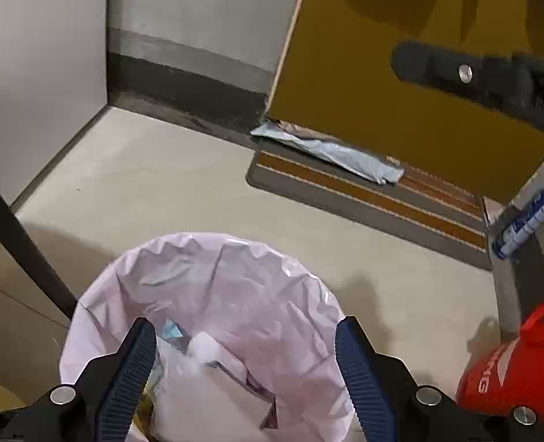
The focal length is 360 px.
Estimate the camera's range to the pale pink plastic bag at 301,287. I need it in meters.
0.360

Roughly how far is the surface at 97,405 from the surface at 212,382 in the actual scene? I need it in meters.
0.387

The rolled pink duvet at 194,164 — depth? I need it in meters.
No rolled pink duvet visible

